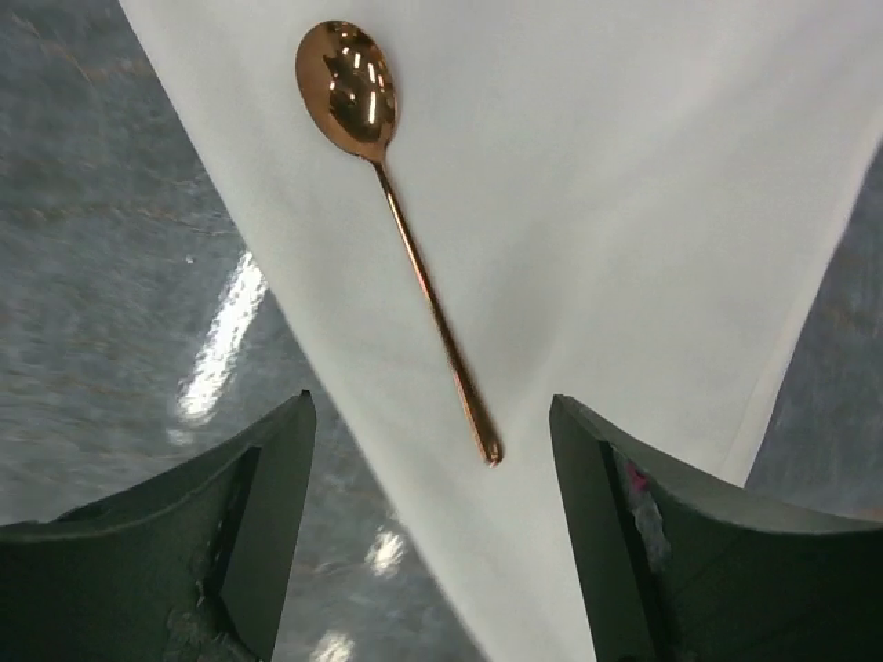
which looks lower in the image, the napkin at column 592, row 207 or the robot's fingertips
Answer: the robot's fingertips
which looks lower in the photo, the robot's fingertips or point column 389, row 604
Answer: point column 389, row 604
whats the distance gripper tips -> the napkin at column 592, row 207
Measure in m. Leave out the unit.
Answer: 0.146
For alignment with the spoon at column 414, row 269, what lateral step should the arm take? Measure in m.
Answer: 0.009 left
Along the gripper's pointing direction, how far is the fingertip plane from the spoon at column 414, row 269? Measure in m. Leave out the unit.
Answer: 0.106
